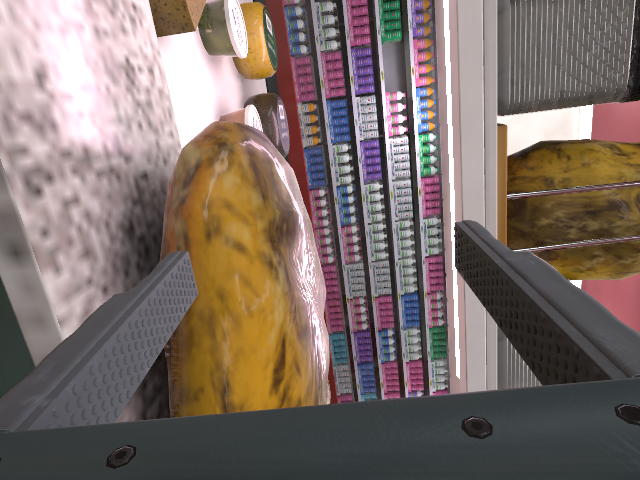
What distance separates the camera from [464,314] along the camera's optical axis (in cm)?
70.8

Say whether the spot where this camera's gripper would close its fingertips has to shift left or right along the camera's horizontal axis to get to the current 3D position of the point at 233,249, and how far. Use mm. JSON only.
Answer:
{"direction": "left", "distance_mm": 67}

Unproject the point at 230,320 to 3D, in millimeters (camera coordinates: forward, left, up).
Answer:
(314, 67, -60)

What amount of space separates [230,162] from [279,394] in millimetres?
194

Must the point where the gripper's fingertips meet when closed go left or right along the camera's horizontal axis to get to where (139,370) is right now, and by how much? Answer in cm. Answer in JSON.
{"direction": "left", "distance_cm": 6.4}

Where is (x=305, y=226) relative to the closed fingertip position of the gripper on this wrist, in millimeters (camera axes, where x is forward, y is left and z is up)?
(213, 15, 23)

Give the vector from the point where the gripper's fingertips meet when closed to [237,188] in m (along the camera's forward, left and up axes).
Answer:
(0.133, 0.068, 0.051)

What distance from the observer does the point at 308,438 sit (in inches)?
2.72

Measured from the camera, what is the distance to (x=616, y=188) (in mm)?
690

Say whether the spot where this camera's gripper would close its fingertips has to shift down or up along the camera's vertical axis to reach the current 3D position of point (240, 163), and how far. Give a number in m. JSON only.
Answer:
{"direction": "up", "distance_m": 0.073}

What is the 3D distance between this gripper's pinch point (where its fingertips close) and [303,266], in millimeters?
206

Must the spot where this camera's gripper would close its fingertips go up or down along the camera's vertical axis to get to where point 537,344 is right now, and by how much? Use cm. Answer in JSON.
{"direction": "down", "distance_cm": 2.1}

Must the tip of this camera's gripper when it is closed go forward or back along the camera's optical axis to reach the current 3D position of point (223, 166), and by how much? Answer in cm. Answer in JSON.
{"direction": "forward", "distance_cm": 13.5}

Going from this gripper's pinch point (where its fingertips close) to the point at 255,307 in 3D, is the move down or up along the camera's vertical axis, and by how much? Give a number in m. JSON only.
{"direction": "down", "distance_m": 0.043}

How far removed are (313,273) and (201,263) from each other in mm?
154

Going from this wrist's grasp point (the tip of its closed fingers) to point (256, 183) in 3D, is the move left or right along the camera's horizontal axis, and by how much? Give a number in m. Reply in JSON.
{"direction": "left", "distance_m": 0.054}

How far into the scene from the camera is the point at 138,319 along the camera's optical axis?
0.15 metres

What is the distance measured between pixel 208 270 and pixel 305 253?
0.13 metres

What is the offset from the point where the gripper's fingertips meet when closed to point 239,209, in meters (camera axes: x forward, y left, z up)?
(0.127, 0.065, 0.034)

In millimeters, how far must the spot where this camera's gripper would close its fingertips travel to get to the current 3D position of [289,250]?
168
